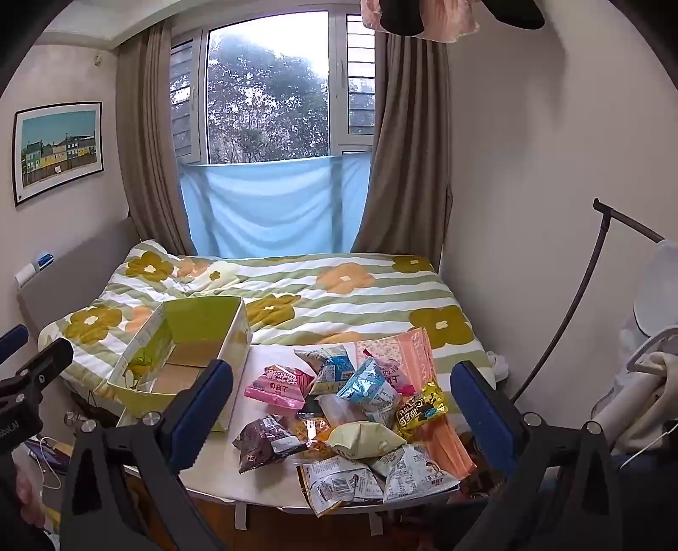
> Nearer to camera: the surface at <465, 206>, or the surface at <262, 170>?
The surface at <465, 206>.
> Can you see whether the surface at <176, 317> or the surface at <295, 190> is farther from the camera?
The surface at <295, 190>.
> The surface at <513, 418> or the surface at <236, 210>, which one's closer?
The surface at <513, 418>.
